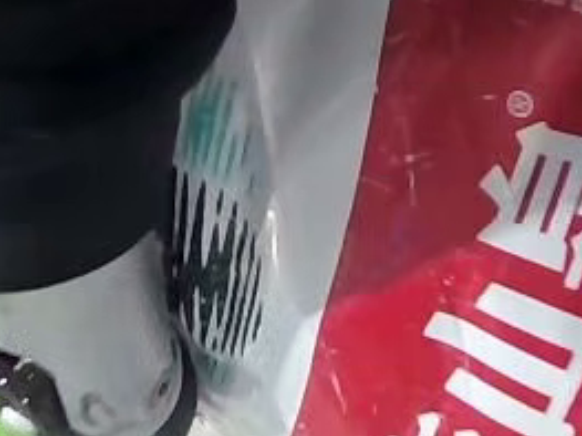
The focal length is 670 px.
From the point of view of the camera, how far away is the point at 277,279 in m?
0.079

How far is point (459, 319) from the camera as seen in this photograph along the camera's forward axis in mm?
73

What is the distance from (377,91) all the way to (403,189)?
0.011 metres

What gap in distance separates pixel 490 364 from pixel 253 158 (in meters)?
0.034

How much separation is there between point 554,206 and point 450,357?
0.78 inches

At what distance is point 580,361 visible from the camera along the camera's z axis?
0.069 m

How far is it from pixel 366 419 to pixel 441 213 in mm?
26

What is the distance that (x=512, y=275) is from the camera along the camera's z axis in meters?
0.071

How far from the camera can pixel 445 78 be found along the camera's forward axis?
73mm

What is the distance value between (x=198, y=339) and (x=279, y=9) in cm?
4.2

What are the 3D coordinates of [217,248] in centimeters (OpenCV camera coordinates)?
(-0.9, 0.3, 8.1)

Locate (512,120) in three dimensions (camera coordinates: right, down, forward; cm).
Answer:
(2.4, -1.1, 7.1)

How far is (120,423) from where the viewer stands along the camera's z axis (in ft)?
0.269

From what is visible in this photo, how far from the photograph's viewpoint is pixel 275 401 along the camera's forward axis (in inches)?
3.38

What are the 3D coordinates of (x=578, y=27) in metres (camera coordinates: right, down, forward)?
(0.033, -0.022, 0.073)

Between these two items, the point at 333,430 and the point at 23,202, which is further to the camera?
the point at 333,430

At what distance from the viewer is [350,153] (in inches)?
2.94

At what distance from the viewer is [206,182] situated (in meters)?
0.079

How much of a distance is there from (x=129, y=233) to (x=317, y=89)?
26 millimetres
